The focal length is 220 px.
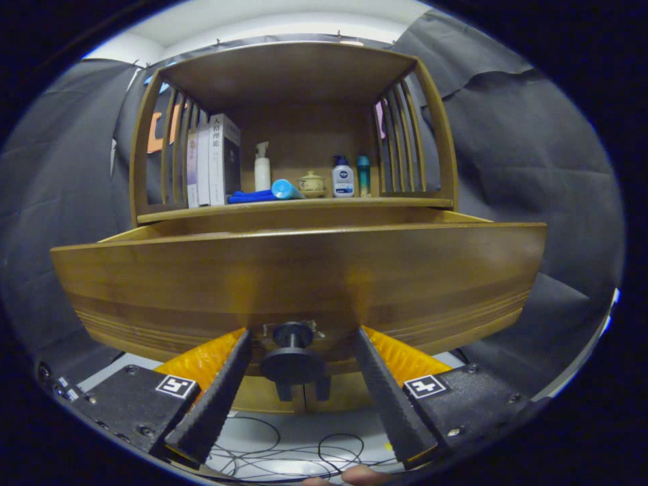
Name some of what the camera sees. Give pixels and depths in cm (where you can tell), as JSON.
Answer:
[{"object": "white lotion bottle", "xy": [343, 177], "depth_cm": 59.7}, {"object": "wooden cabinet", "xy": [293, 81]}, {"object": "countertop", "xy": [422, 202], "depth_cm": 30.6}, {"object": "small lidded ceramic pot", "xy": [311, 182], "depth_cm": 55.1}, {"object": "drawer knob", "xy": [292, 358]}, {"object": "white pump bottle", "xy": [262, 167], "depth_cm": 55.5}]

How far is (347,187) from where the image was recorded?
60.7cm

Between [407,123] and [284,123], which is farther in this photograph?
[284,123]

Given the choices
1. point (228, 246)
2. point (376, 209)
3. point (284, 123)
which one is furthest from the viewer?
point (284, 123)

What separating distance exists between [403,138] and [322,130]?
0.256 m

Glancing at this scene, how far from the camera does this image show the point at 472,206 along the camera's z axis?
808 mm

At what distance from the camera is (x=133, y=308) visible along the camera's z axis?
0.115 meters

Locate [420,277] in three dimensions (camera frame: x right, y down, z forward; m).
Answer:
(0.063, 0.025, 0.131)

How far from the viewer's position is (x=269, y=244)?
0.369 ft

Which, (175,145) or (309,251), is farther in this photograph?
(175,145)

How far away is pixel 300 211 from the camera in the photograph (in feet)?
1.001

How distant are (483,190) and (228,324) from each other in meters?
1.034

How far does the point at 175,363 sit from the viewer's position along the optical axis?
0.238 feet

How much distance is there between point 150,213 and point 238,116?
1.553 ft

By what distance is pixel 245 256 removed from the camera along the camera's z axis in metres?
0.113

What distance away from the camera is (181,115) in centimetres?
34.1

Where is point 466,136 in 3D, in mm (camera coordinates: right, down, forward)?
(675, -561, 712)

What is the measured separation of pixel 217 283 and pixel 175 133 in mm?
488
